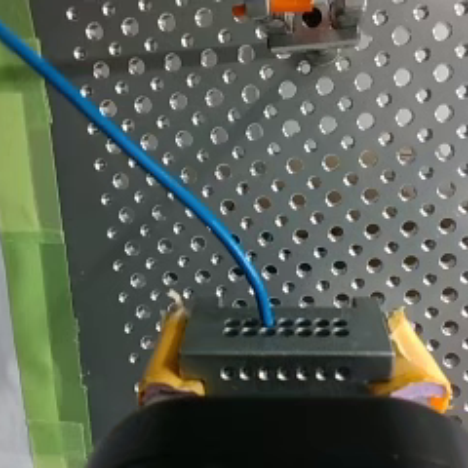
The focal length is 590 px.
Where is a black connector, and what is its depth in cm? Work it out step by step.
Position in the image: (287, 338)
Edges: (182, 346), (390, 346)
Size in the image = 390 - 182 = 208 px
Physical size ≈ 4.0 cm
Depth = focal length × physical size / size in the image = 590 × 4.0 / 208 = 11.3 cm
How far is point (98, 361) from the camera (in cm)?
36.9
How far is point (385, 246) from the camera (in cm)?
32.9
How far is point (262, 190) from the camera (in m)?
0.328
